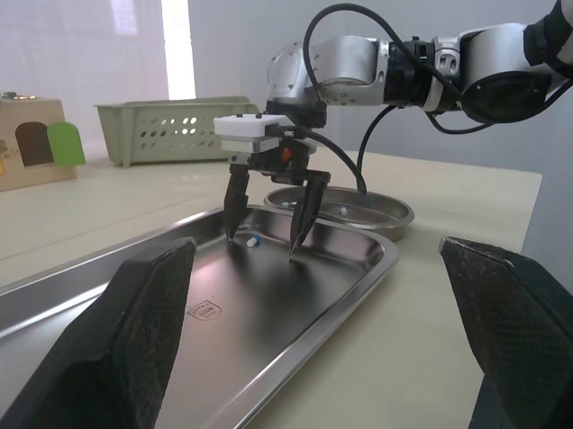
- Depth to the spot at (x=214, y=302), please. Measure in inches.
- 10 inches, roughly.
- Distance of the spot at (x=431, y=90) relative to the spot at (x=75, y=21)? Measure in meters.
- Approximately 0.85 meters.
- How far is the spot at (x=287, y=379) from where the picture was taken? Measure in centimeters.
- 17 centimeters from the camera.
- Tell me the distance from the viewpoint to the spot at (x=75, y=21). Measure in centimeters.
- It's roughly 81 centimeters from the lens.
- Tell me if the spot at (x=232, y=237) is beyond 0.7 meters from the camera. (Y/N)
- N
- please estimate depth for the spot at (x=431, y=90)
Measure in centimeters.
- Roughly 32 centimeters.
